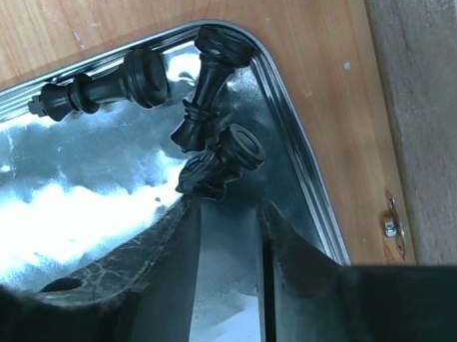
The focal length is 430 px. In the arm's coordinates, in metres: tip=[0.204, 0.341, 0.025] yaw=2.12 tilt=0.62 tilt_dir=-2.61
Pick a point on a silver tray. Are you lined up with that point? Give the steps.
Silver tray: at (58, 189)
Spot straight below the gripper: (226, 197)
Offset right in the image ≈ -0.063 m
Offset up in the image ≈ 0.003 m
Image right, in the arm's axes = (cos(yaw), sin(yaw)) = (cos(2.12), sin(2.12)) = (-0.522, 0.853)
Image up, in the arm's axes = (-sin(yaw), cos(yaw)) = (-0.853, -0.522)
Move = offset right * image right + offset up * image up = -0.063 * (-0.522, 0.853) + 0.003 * (-0.853, -0.522) = (0.030, -0.055) m
New position = tip + move = (0.204, 0.341) + (0.030, -0.055) = (0.234, 0.286) m
Distance to move = sqrt(0.030^2 + (-0.055)^2) = 0.063 m
Lined up (within 0.02 m)? 0.063 >= 0.02, so no
